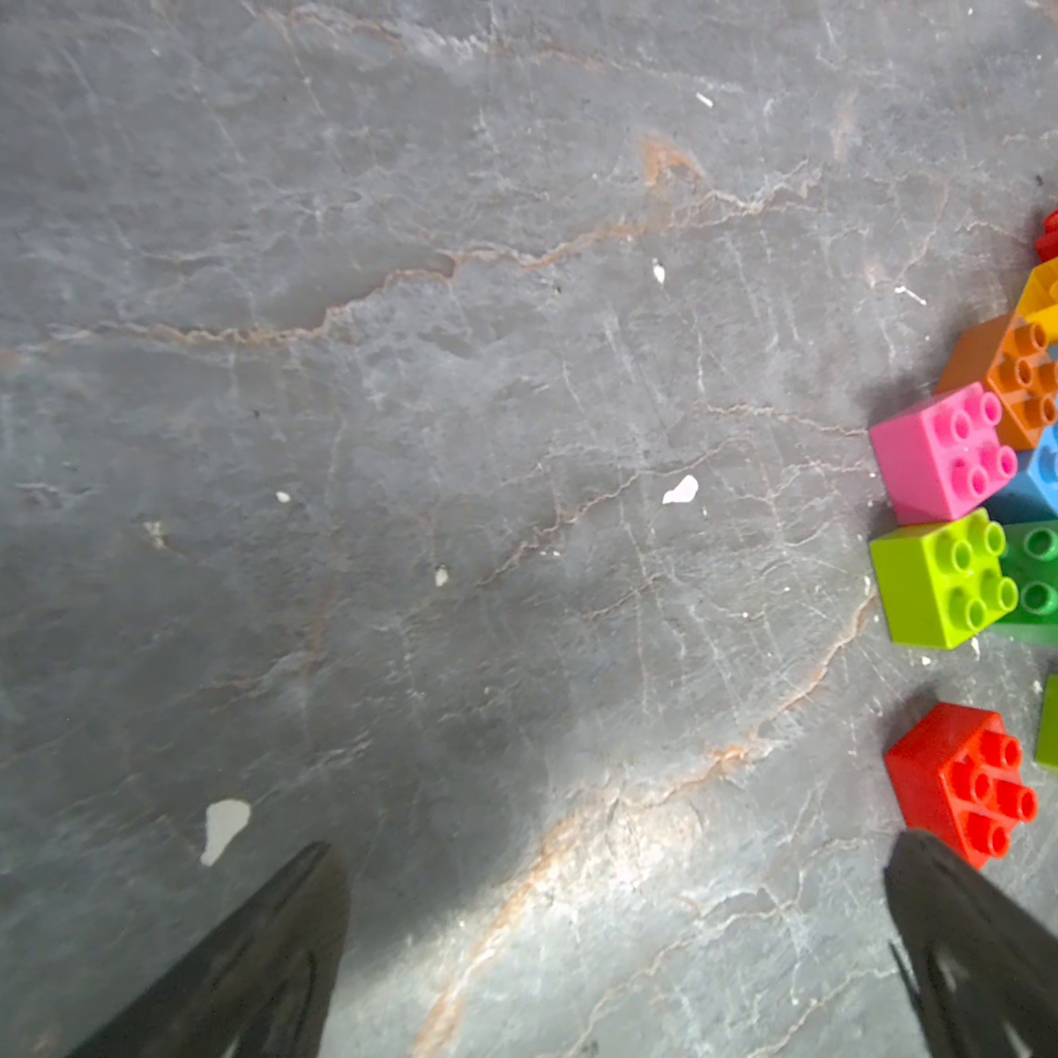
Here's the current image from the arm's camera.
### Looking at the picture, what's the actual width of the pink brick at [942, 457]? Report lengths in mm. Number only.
38

